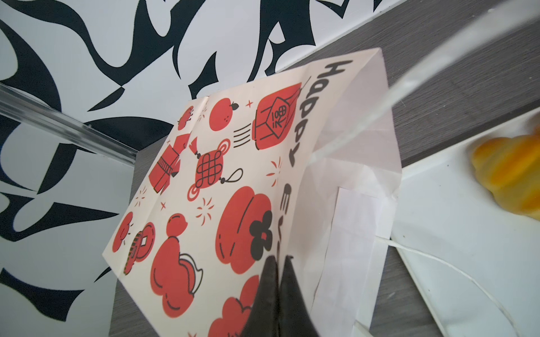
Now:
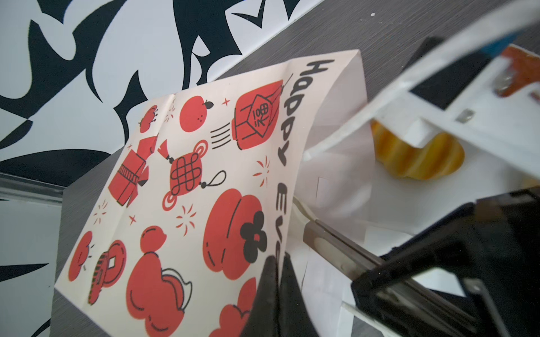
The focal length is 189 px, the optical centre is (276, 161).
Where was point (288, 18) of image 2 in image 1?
[374, 9]
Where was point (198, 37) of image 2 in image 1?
[277, 23]
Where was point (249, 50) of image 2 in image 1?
[324, 41]
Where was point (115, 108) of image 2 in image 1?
[189, 85]
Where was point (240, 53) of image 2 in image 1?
[313, 44]
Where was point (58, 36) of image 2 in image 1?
[158, 13]
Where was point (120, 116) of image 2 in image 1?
[192, 93]
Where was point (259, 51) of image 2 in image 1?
[336, 43]
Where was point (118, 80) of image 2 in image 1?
[197, 61]
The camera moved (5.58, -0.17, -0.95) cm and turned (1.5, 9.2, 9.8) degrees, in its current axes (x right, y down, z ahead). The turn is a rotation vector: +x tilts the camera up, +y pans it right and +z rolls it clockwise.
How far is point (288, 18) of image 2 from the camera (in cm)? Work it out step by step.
In image 1: (374, 9)
Lens distortion: small, but non-square pixels can throw off triangulation
Depth ≈ 40.8 cm
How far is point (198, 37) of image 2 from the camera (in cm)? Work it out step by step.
In image 1: (277, 23)
Lens distortion: small, but non-square pixels can throw off triangulation
Depth ≈ 36.1 cm
